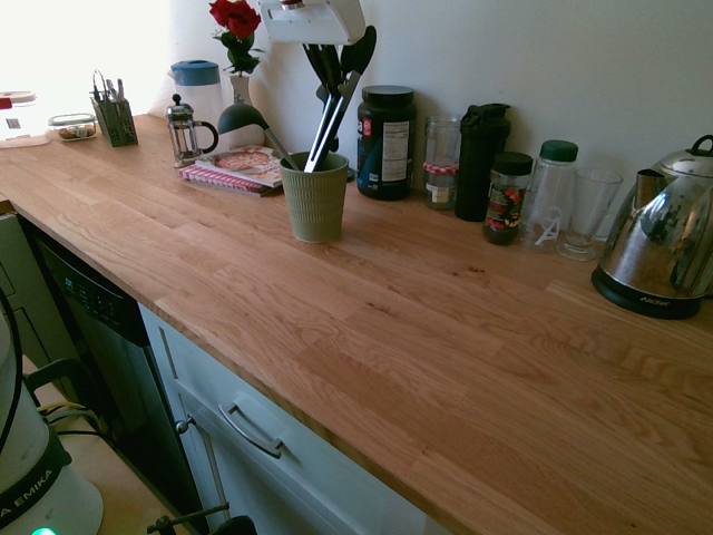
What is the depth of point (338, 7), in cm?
59.4
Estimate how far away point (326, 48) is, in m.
0.689
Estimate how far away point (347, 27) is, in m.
0.612
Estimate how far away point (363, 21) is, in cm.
62.8
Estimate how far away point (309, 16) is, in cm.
64.9
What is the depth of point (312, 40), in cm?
68.0
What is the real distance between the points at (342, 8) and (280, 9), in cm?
13.7
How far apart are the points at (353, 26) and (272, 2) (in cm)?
15.5
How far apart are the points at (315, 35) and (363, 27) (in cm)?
8.0
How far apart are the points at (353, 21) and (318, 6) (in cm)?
5.8
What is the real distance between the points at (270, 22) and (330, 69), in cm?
12.4
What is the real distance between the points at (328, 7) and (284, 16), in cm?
11.1
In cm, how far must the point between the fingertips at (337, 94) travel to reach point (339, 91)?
0.9
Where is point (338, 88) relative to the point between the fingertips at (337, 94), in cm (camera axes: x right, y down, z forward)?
0.3, -0.4, -1.4
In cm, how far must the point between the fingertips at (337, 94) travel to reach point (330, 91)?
1.5
